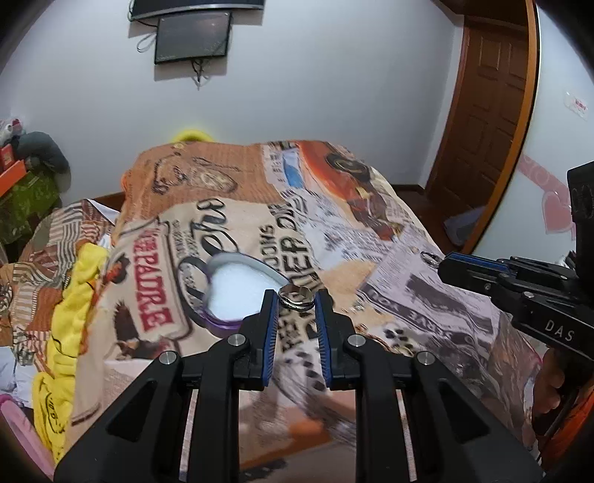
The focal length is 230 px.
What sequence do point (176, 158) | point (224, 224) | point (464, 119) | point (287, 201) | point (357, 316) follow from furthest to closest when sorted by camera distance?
1. point (464, 119)
2. point (176, 158)
3. point (287, 201)
4. point (224, 224)
5. point (357, 316)

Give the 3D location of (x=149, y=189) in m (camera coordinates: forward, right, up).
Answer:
(0.433, -0.337, 0.114)

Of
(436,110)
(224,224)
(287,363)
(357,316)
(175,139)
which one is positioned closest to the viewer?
(287,363)

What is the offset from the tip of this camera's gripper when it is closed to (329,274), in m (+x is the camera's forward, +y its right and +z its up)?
(0.161, 0.041, -0.010)

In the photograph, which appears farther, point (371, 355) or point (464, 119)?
point (464, 119)

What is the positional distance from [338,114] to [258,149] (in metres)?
0.940

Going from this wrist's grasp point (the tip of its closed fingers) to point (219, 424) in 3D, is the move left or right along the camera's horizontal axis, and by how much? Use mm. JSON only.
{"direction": "left", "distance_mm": 20}

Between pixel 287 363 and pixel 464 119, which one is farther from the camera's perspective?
pixel 464 119

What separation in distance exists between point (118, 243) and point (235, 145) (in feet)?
1.602

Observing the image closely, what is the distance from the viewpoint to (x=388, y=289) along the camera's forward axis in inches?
11.09

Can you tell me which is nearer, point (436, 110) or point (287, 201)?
point (287, 201)

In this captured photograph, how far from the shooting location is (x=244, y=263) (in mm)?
278

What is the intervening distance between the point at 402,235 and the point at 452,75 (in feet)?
6.904

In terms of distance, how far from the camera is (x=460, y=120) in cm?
142.2

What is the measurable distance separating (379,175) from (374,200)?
0.168 m

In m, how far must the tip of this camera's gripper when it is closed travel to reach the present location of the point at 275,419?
0.104

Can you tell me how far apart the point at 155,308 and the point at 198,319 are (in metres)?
0.050

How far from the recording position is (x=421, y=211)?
1.815 metres

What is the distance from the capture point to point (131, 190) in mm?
447

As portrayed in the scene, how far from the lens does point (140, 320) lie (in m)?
0.189

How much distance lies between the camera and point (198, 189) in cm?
44.8

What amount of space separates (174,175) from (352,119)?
1378mm

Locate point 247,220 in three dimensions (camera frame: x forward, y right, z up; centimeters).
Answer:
(38.1, -8.5, 3.2)

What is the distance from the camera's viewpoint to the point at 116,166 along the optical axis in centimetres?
102.5

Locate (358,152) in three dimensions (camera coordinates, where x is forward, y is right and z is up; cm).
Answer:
(164.1, 46.8, 67.3)

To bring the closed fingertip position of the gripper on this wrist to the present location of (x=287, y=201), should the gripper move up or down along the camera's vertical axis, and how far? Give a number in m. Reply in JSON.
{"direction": "up", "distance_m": 0.111}

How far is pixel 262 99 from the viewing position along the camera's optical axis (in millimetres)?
1160
